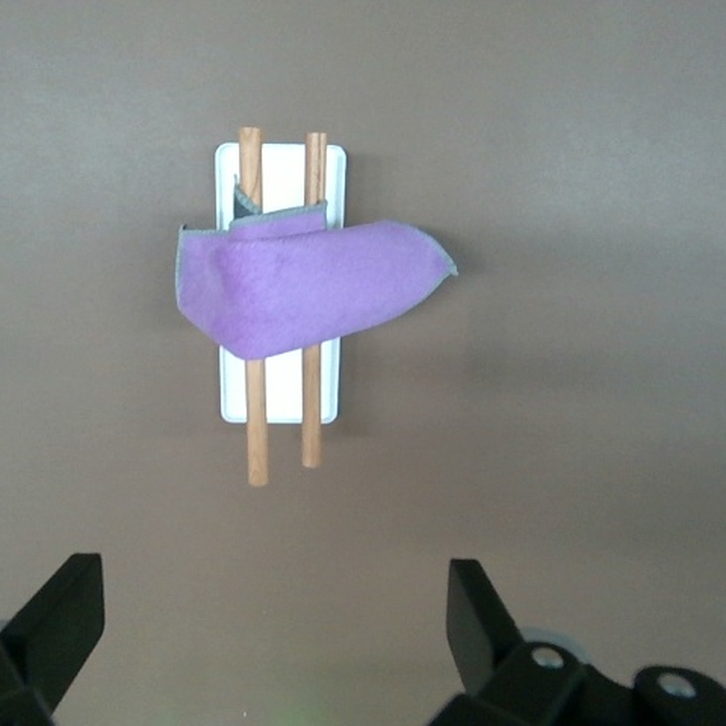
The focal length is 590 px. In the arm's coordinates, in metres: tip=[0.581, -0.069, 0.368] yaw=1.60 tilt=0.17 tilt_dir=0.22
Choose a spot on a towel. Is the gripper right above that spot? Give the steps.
Towel: at (303, 289)
Where the gripper would land: (289, 336)
Error right in the picture ≈ 0.012 m
Error up in the picture ≈ 0.057 m
Picture right, in the arm's axes = (cos(yaw), sin(yaw)) = (cos(1.60), sin(1.60)) = (-0.029, 1.000)
Picture up, in the arm's axes = (-sin(yaw), cos(yaw)) = (-1.000, -0.029)
Move = error right × picture right + error up × picture up = 0.012 × (-0.029, 1.000) + 0.057 × (-1.000, -0.029) = (-0.057, 0.010) m
Target = tip + move = (0.581, -0.069) + (-0.057, 0.010) = (0.524, -0.059) m
Distance to move = √((-0.057)² + 0.010²) = 0.058 m
Lined up (within 0.02 m)? 0.058 ≥ 0.02, so no
